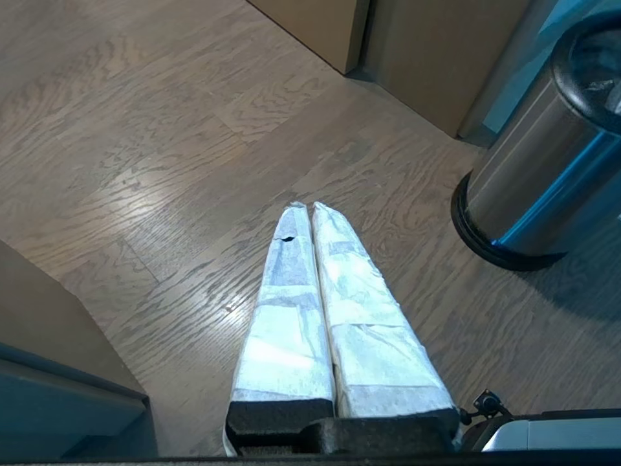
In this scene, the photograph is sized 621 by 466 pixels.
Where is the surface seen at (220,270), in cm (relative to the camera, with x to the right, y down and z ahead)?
(-17.2, 7.1, 78.2)

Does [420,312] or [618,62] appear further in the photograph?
[420,312]

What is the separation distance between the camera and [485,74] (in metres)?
0.795

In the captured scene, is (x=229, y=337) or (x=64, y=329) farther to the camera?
(x=229, y=337)

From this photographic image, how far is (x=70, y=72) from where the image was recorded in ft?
3.279

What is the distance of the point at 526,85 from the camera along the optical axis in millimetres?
1049

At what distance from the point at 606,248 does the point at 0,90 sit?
1.375 m

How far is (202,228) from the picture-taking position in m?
0.820

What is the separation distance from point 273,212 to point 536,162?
45.3 centimetres

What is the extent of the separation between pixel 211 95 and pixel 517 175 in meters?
0.677

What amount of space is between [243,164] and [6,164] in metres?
0.523

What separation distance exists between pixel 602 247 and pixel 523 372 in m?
0.308

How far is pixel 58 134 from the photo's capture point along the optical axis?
2.976 feet

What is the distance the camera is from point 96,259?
2.542ft

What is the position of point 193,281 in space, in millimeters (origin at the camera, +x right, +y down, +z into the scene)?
(-219, 92, 768)

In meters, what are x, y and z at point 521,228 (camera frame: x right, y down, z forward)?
(0.342, -0.007, 0.716)

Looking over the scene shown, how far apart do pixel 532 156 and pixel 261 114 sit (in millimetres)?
572

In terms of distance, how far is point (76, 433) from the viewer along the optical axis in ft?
1.677

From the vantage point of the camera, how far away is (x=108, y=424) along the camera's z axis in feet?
1.870

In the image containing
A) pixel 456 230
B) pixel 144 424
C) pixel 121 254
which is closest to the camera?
pixel 144 424

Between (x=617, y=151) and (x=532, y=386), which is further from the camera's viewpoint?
(x=532, y=386)

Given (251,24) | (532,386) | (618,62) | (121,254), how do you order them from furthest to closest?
(251,24)
(121,254)
(532,386)
(618,62)

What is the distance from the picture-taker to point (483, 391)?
0.714 meters
